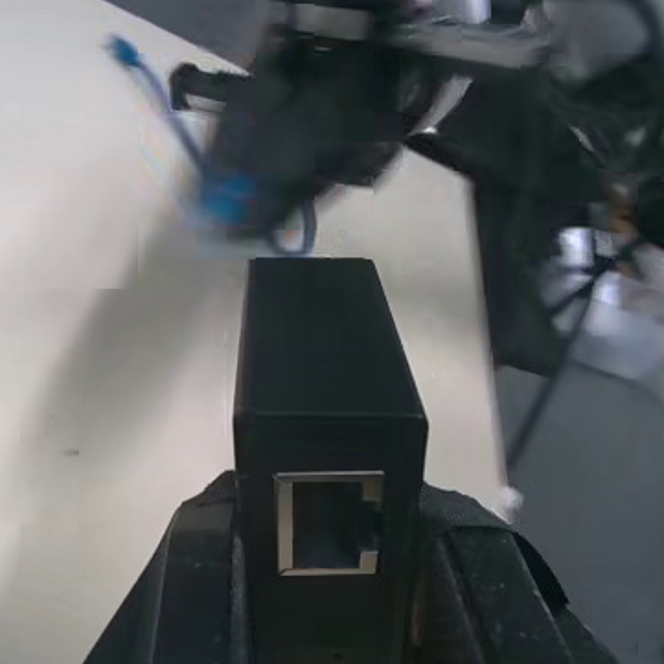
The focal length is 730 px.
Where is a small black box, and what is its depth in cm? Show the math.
Pixel: (332, 425)
Edges: (240, 511), (414, 511)
Size in pixels = 414 − 240 = 174 px
Physical size ≈ 1.8 cm
Depth = focal length × physical size ÷ size in pixels = 730 × 1.8 ÷ 174 = 7.6 cm
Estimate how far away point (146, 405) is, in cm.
25.1
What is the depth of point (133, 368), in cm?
26.2
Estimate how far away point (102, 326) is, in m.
0.27
